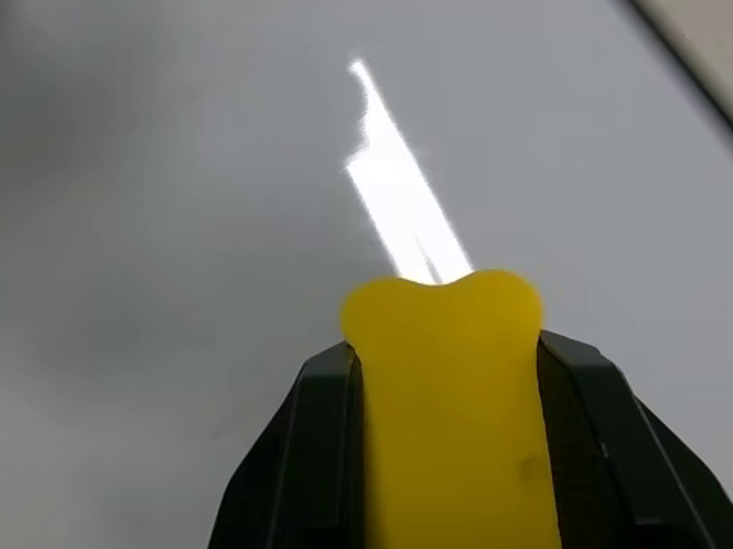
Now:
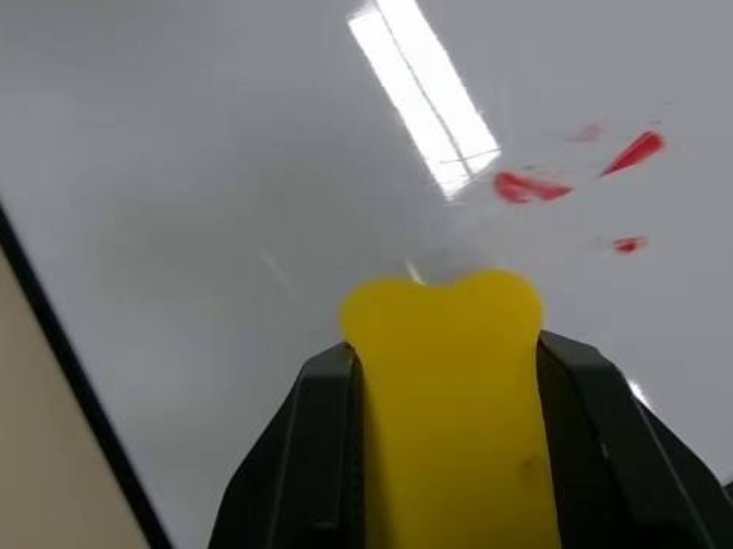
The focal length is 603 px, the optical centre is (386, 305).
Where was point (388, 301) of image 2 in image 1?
moved
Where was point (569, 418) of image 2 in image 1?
on the gripper
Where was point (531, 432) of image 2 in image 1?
moved
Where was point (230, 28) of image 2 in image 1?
hidden
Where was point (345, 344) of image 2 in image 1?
on the gripper
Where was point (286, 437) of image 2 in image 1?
on the gripper
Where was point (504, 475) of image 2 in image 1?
moved
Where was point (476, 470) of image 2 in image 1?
moved
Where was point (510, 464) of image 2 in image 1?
moved
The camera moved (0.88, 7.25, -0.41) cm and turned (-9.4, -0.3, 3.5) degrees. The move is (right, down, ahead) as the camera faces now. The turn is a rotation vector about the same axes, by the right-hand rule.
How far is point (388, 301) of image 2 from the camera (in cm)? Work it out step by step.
In image 1: it moved, so can't triangulate
Estimated depth: about 9.4 cm
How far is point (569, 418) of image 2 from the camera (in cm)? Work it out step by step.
In image 1: it moves with the camera, so can't triangulate
Estimated depth: about 7.6 cm
